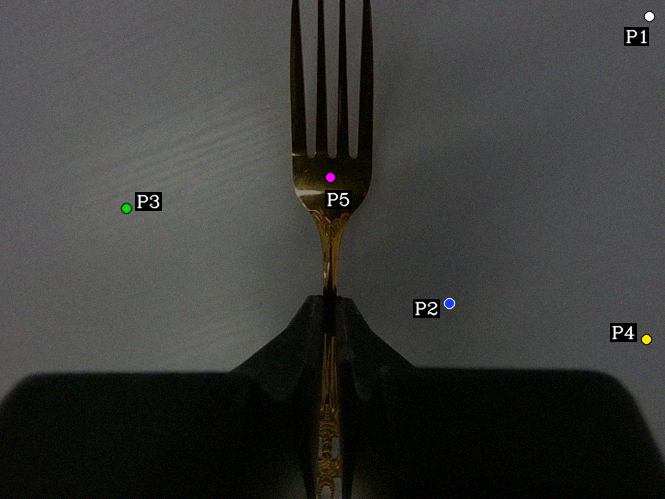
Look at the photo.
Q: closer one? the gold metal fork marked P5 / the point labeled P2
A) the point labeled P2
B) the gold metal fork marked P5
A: B
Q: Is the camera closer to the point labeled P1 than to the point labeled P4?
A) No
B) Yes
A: B
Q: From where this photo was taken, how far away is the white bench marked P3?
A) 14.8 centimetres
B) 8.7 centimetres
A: A
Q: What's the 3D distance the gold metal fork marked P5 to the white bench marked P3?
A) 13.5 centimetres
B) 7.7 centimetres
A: B
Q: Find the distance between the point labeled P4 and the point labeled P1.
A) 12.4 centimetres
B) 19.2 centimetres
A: A
